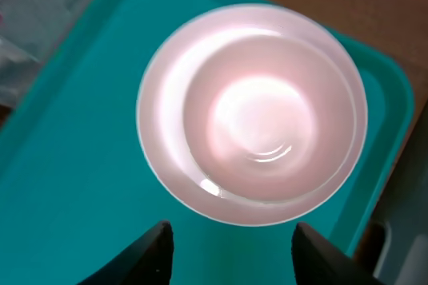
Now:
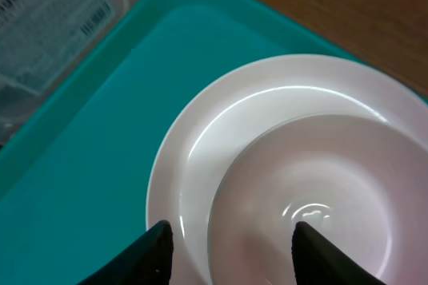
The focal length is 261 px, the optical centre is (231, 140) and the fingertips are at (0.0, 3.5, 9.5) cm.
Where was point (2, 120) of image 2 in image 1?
[9, 90]
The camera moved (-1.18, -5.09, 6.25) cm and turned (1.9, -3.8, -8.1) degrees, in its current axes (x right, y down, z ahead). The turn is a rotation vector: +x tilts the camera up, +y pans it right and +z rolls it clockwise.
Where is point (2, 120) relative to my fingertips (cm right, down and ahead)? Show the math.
In image 1: (9, 90)
Lens distortion: small
With the camera's turn undone = (9, 90) rotated by (-1.9, 3.8, 8.1) degrees = (47, 73)
Parallax in y = 73 − 120 = -47 px
Pixels from centre = 73 − 140 = -67 px
Depth = (focal length × move down − pixels from centre × move ahead) ÷ parallax = (261 × (-5.09) − (-67) × 6.25) ÷ (-47) = (-1328.49 − (-418.75)) ÷ (-47) = -909.74 ÷ (-47) = 19.4 cm
Right of the camera ≈ -17.3 cm
Down from the camera ≈ -1.5 cm
Offset = (right, down, depth) − fingertips = (-17.3, -1.5, 19.4) − (0.0, 3.5, 9.5) = (-17.3, -5.0, 9.9) cm
Would the fingertips close on that exact spot? no
